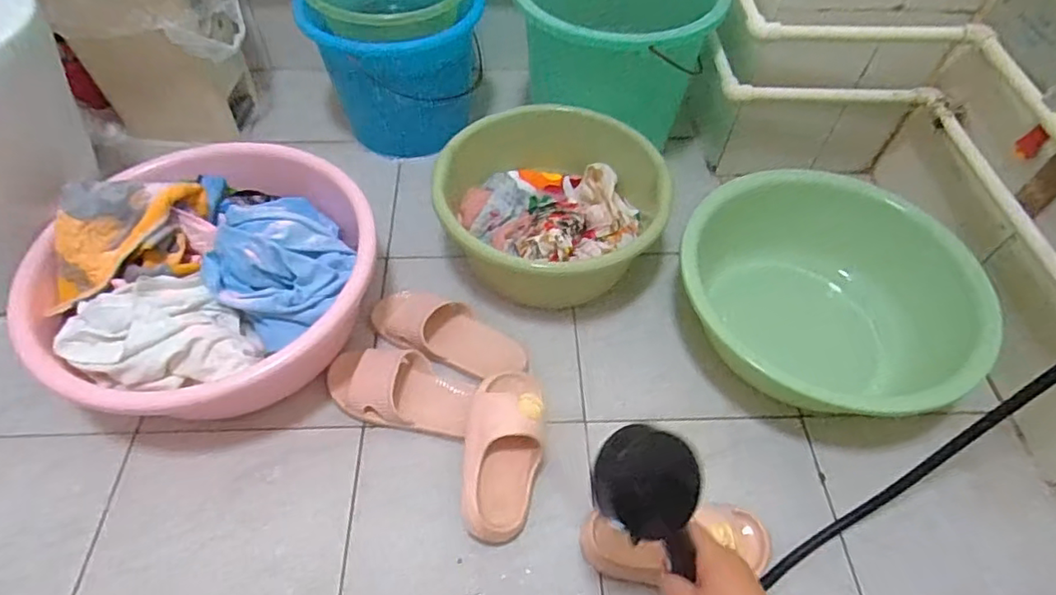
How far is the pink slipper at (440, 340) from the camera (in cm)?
86.1
